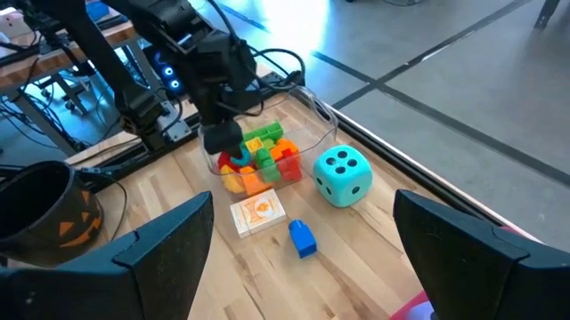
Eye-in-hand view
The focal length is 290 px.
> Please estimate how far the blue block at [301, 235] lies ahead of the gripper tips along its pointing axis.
Approximately 30.6 centimeters
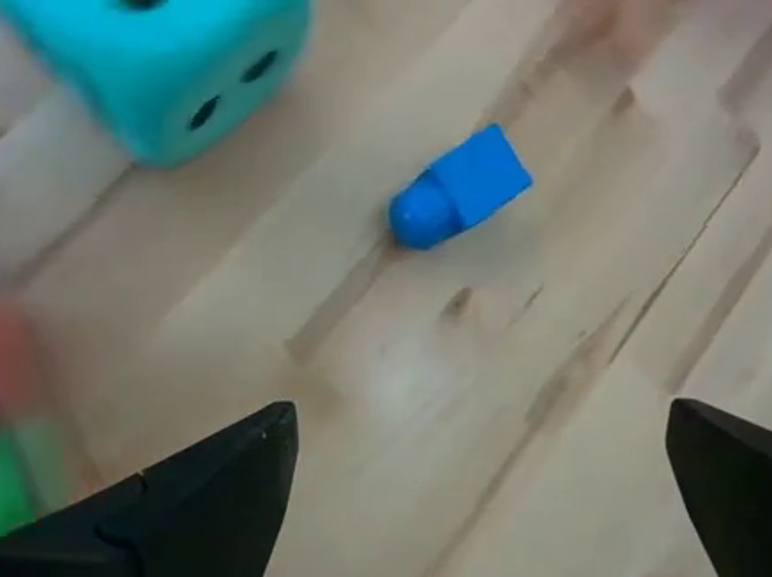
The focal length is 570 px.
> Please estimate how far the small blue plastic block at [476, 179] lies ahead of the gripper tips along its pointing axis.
Approximately 15.2 centimeters
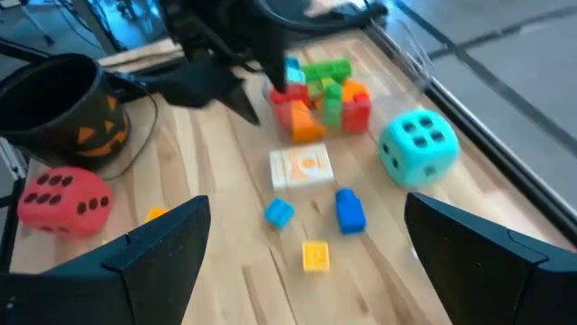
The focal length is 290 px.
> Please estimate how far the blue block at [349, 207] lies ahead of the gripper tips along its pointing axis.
Approximately 25.2 centimeters
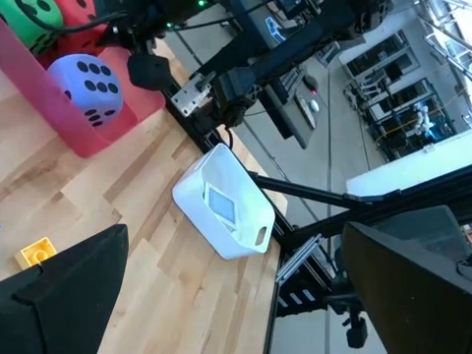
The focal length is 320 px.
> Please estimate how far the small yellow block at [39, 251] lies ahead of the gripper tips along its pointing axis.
Approximately 19.9 centimeters
